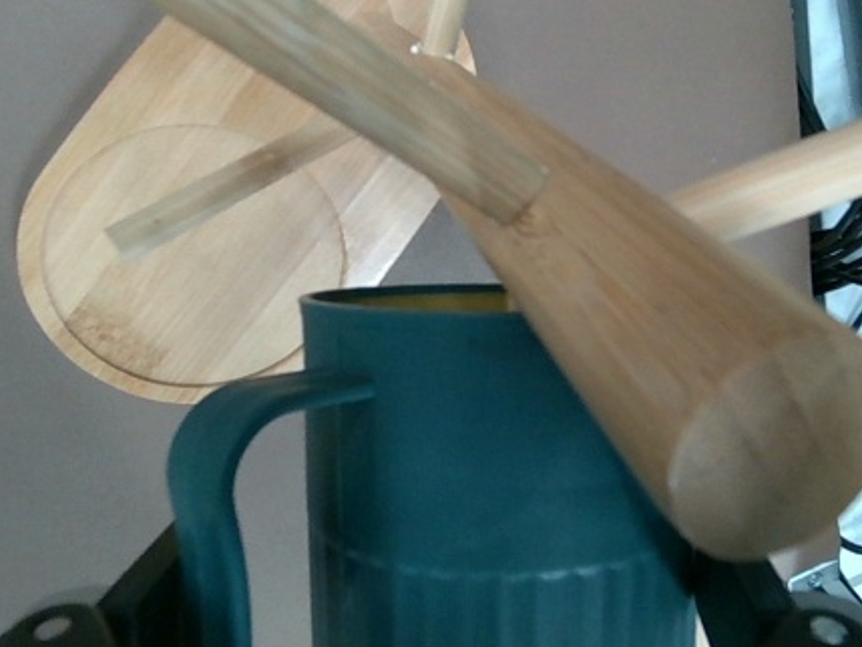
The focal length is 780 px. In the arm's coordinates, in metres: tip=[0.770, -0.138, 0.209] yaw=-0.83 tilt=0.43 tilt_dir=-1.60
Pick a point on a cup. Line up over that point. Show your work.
Cup: pixel (489, 501)
Spot straight below the gripper: (345, 230)
Gap right in the image ≈ -0.005 m, ignoring height (the point only appears right of the landing spot because of the viewpoint)
Gap up in the image ≈ 0.044 m, ignoring height (the point only appears below the landing spot because of the viewpoint)
Image right, in the arm's axes = (cos(yaw), sin(yaw)) = (cos(-0.83), sin(-0.83)) = (0.675, -0.738)
Image up, in the arm's axes = (-sin(yaw), cos(yaw)) = (0.738, 0.675)
Move = gap right * image right + gap up * image up = -0.005 * (0.675, -0.738) + 0.044 * (0.738, 0.675) = (0.029, 0.033) m
New position = tip + move = (0.770, -0.138) + (0.029, 0.033) = (0.799, -0.105) m
Length of the move = sqrt(0.029^2 + 0.033^2) = 0.044 m
Lined up to begin with (within 0.02 m)? 0.044 >= 0.02, so no
